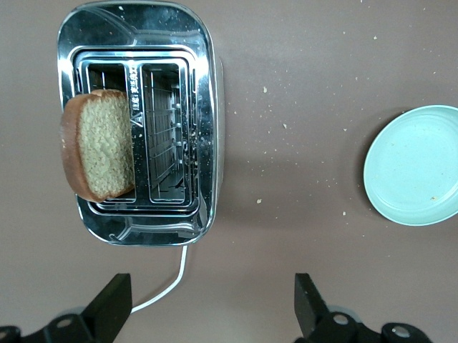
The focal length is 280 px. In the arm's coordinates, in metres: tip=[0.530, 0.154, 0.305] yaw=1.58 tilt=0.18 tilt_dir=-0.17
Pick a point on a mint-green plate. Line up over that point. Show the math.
Mint-green plate: at (411, 166)
Where the gripper would land: (231, 162)
Offset right in the image ≈ 0.300 m
Offset up in the image ≈ -0.010 m
Image right, in the arm's axes = (cos(yaw), sin(yaw)) = (cos(1.58), sin(1.58)) = (-0.009, 1.000)
Image up, in the arm's axes = (-sin(yaw), cos(yaw)) = (-1.000, -0.009)
Move = offset right · image right + offset up · image up = 0.300 · (-0.009, 1.000) + (-0.010) · (-1.000, -0.009) = (0.007, 0.300) m
Target = tip + move = (0.530, 0.154) + (0.007, 0.300) = (0.537, 0.454) m
Length of the move = √(0.007² + 0.300²) = 0.300 m
Already lined up (within 0.02 m)? 0.300 ≥ 0.02, so no
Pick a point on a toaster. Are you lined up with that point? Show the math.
Toaster: at (145, 49)
Where the gripper would land: (231, 162)
Offset right in the image ≈ -0.070 m
Offset up in the image ≈ 0.149 m
Image right, in the arm's axes = (cos(yaw), sin(yaw)) = (cos(1.58), sin(1.58)) = (-0.009, 1.000)
Image up, in the arm's axes = (-sin(yaw), cos(yaw)) = (-1.000, -0.009)
Move = offset right · image right + offset up · image up = -0.070 · (-0.009, 1.000) + 0.149 · (-1.000, -0.009) = (-0.148, -0.071) m
Target = tip + move = (0.530, 0.154) + (-0.148, -0.071) = (0.382, 0.083) m
Length of the move = √((-0.148)² + (-0.071)²) = 0.164 m
Lined up (within 0.02 m)? 0.164 ≥ 0.02, so no
